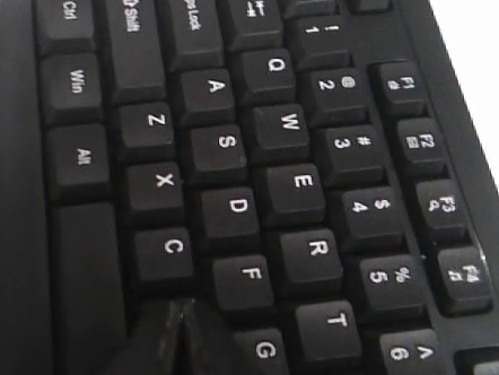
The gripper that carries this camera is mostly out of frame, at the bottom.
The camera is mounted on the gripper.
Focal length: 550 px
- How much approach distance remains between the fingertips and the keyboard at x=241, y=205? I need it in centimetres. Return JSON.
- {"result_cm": 4}
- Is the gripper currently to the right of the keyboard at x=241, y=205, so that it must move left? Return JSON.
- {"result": false}
